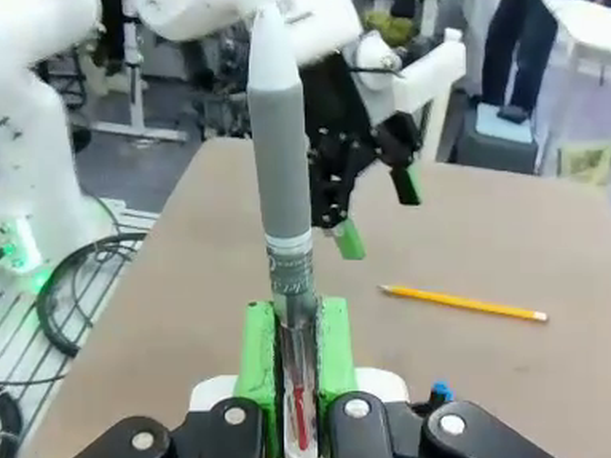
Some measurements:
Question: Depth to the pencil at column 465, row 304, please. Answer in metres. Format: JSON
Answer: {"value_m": 0.570}

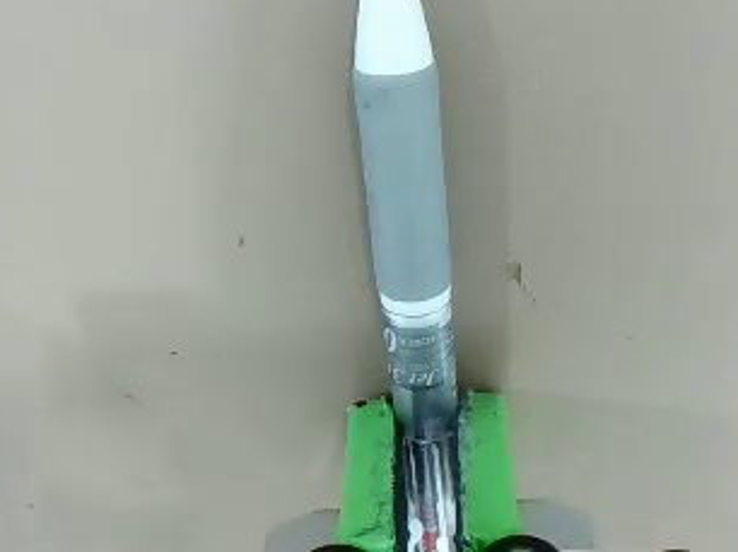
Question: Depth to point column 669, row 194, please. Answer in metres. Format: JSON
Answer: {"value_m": 0.124}

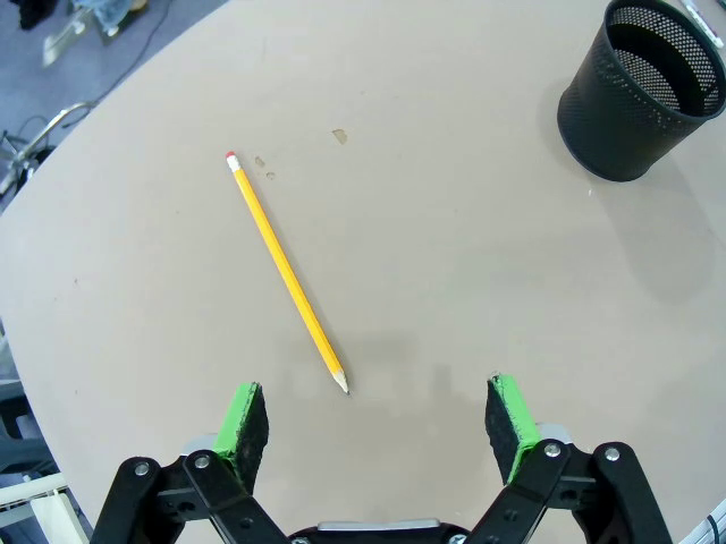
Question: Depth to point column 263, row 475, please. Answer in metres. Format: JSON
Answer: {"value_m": 0.249}

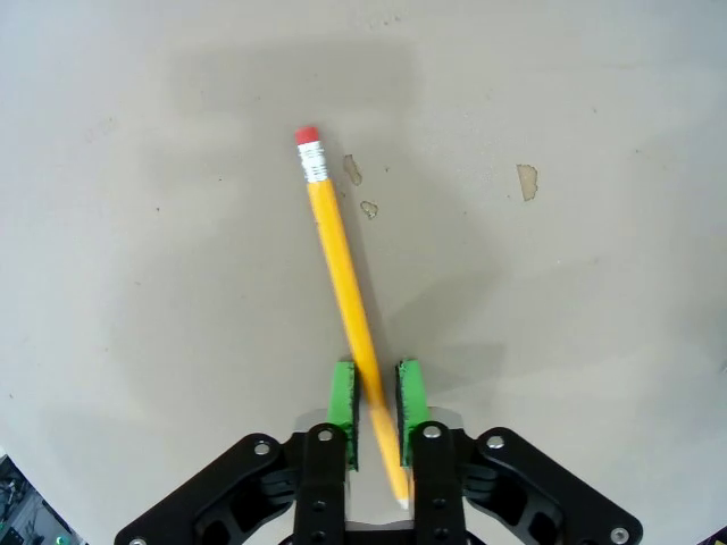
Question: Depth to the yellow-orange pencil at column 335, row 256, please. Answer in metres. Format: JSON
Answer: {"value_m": 0.133}

